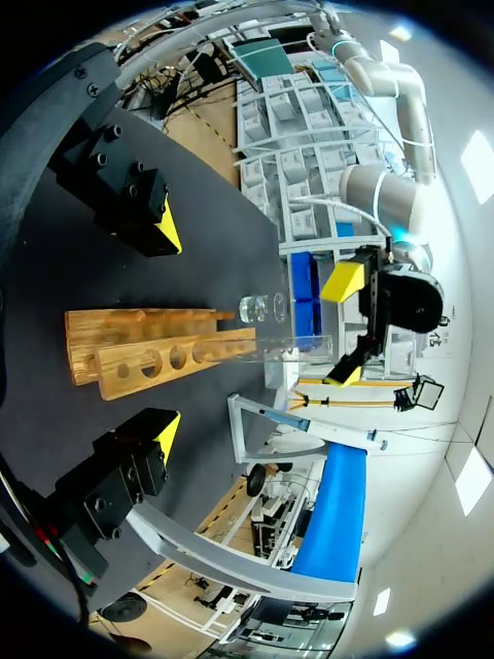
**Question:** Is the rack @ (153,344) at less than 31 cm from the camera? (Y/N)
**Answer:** Y

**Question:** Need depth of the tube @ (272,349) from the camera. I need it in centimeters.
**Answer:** Approximately 16.9 cm

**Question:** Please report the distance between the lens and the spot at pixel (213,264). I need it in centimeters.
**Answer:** Approximately 37.8 cm

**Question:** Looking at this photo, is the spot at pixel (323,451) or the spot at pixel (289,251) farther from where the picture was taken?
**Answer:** The spot at pixel (289,251)

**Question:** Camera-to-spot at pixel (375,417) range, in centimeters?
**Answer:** Approximately 211.0 cm

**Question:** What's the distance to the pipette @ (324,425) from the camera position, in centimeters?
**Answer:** Approximately 31.8 cm

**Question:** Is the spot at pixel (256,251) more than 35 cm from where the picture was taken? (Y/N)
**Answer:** Y

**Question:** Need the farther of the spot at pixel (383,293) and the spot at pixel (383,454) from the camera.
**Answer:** The spot at pixel (383,454)

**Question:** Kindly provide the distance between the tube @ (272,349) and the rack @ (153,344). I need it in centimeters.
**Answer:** Approximately 9.2 cm

